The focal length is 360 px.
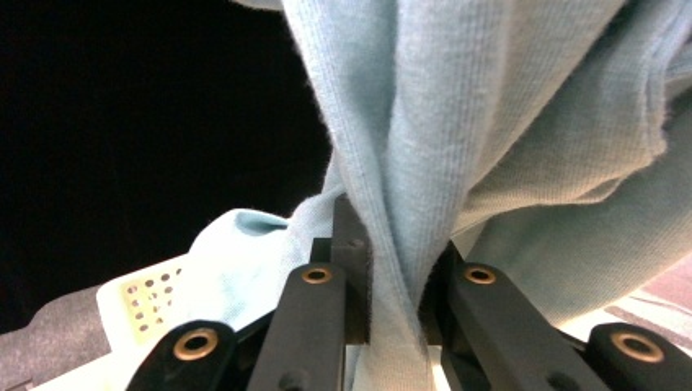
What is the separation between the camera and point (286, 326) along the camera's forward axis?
5.8cm

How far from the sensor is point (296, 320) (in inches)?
2.35

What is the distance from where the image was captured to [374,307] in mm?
77

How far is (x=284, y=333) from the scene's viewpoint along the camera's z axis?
0.185 ft

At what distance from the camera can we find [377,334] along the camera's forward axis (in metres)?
0.08

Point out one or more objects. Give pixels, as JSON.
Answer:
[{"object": "narrow fold mid-cloth", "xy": [392, 269]}]

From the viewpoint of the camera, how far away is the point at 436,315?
0.262ft

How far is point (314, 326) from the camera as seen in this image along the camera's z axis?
58 mm

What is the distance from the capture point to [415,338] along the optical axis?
77 millimetres

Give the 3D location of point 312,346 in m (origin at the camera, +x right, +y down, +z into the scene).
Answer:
(-0.005, 0.023, 0.054)
